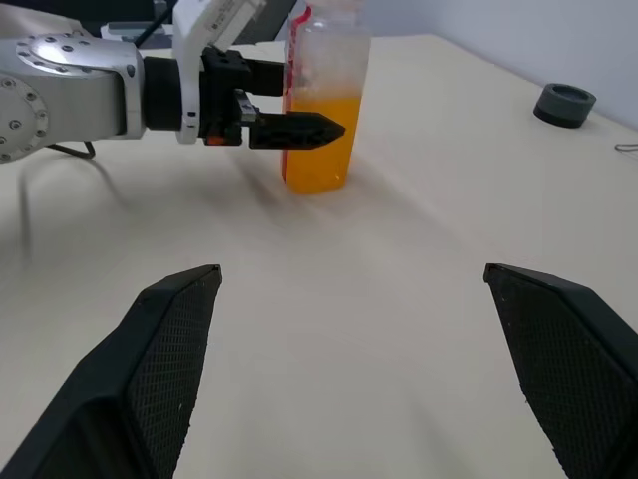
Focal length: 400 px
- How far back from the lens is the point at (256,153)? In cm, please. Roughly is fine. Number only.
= 39
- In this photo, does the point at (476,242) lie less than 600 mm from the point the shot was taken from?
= yes
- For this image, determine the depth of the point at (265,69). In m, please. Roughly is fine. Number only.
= 0.31
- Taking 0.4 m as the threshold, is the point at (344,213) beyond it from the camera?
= no
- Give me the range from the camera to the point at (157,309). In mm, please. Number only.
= 71
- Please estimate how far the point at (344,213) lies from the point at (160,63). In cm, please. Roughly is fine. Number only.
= 18
